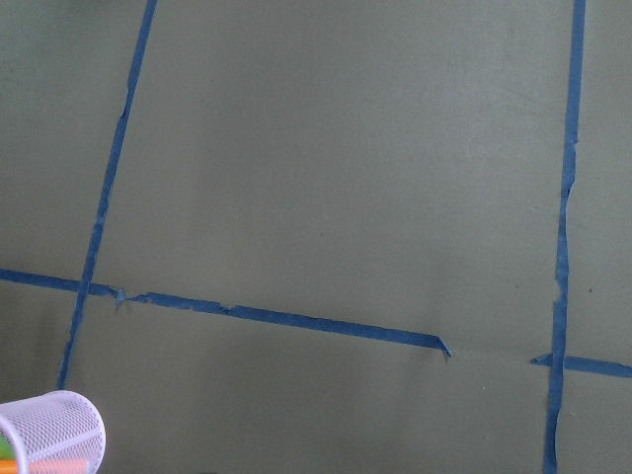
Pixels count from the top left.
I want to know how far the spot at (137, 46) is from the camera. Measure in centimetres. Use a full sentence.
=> From the lens, the spot at (137, 46) is about 44.7cm away.
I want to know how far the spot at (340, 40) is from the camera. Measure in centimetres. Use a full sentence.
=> From the lens, the spot at (340, 40) is about 42.4cm away.
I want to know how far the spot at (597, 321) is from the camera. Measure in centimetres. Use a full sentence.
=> From the lens, the spot at (597, 321) is about 35.4cm away.
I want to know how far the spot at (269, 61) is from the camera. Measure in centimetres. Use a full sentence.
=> From the lens, the spot at (269, 61) is about 42.8cm away.
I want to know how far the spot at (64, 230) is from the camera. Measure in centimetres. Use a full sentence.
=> From the lens, the spot at (64, 230) is about 41.8cm away.
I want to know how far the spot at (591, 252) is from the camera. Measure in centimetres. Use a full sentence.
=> From the lens, the spot at (591, 252) is about 36.4cm away.
